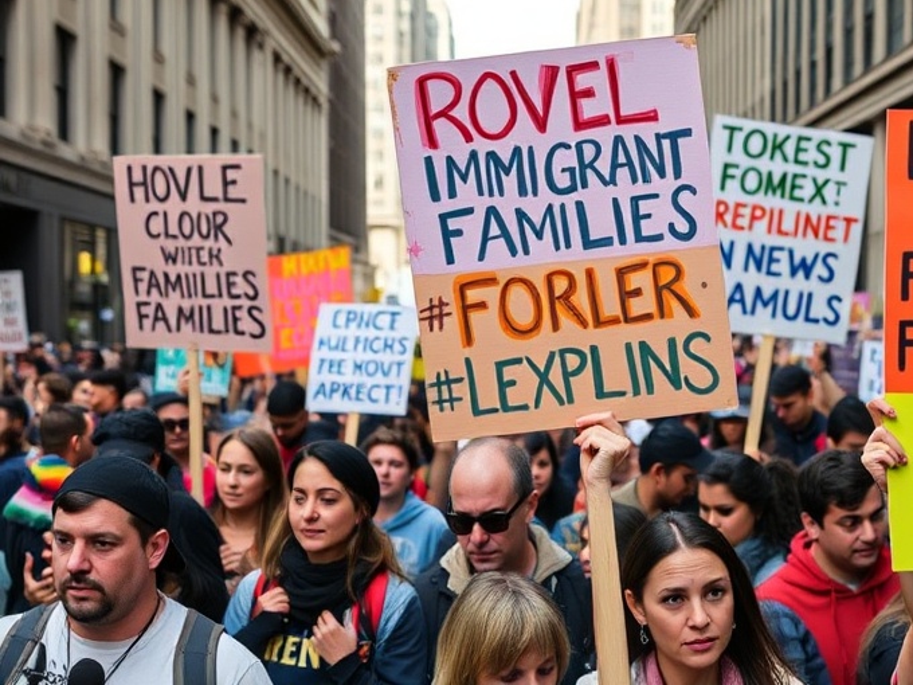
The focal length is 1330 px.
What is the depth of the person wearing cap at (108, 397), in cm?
891.4
